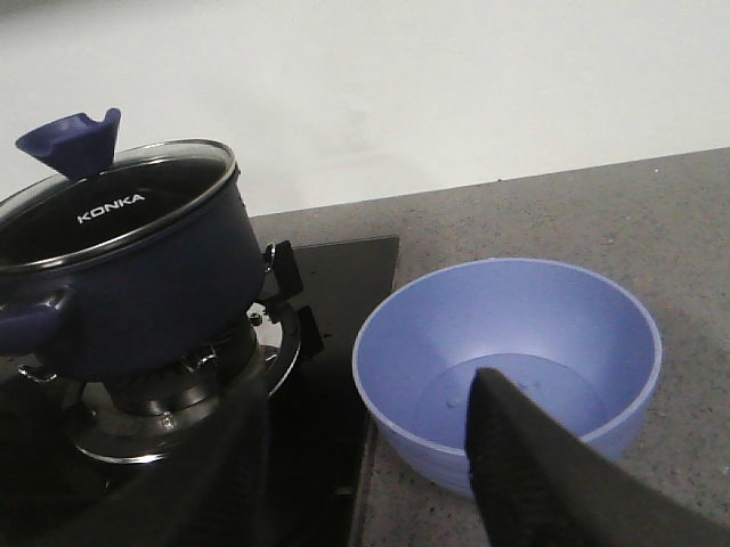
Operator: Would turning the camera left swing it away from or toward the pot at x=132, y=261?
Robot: toward
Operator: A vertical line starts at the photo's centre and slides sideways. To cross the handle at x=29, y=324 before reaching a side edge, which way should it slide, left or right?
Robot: left
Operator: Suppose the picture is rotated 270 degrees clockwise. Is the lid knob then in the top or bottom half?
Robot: bottom
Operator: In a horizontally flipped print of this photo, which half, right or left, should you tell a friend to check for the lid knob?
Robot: right
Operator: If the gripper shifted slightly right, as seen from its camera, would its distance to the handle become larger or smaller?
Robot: larger
